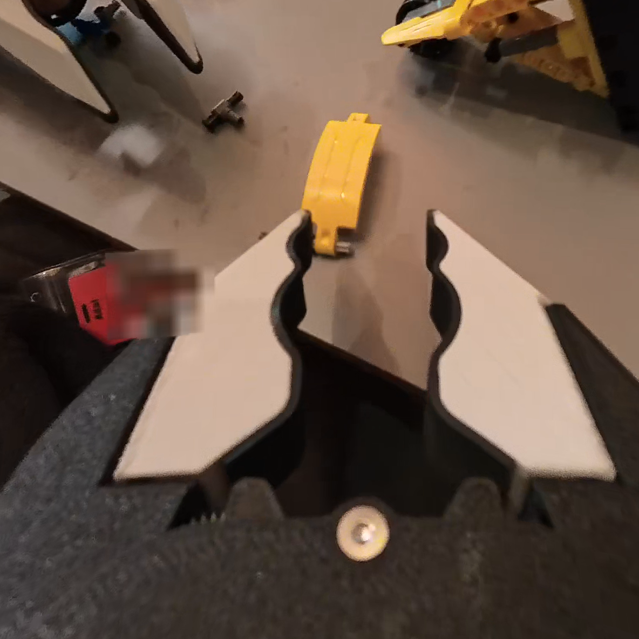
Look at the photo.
**Which of these is closer to the viewer: the curved yellow panel located at 342,178 or the point at 22,524?**
The point at 22,524

**checking depth order, the point at 41,114 or the point at 435,419 nearer the camera?**
The point at 435,419

**Let me know how far beyond the point at 328,587 the point at 398,249 sits along the viewing direction.**
4.7 in

**Is the point at 337,491 in front of the point at 579,34, as seen from the camera? (Y/N)**
N

